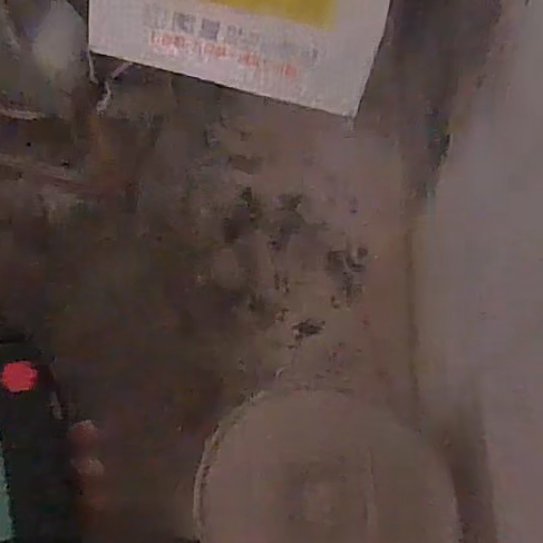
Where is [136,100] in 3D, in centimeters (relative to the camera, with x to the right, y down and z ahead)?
(-34.6, -43.6, 160.1)

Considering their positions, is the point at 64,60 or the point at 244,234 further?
the point at 244,234

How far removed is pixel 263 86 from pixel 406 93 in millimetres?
675

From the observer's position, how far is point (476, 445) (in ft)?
3.69

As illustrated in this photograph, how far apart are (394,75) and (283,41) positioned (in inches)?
26.43

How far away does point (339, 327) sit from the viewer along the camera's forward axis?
1.54 m

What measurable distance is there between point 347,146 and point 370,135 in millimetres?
63

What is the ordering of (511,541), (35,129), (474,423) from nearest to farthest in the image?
(511,541)
(474,423)
(35,129)

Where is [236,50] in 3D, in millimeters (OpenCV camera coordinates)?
(-60, -369, 1067)

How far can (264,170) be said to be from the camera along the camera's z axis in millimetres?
1685

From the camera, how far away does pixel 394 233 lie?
1666mm

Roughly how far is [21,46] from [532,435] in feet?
3.28

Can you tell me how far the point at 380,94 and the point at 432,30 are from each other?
0.601ft

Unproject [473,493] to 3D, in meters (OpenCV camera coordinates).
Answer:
(0.314, 0.351, 1.109)

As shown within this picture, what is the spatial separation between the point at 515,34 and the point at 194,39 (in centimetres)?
52.8

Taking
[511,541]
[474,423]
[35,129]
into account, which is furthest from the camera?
[35,129]

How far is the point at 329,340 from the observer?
153.2cm

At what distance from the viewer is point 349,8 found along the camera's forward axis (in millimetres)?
1072

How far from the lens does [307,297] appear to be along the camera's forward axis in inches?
61.80

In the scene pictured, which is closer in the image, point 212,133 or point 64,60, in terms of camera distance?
point 64,60

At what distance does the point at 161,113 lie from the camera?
162.5cm

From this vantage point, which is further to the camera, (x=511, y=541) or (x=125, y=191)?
(x=125, y=191)

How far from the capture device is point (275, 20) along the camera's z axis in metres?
1.05
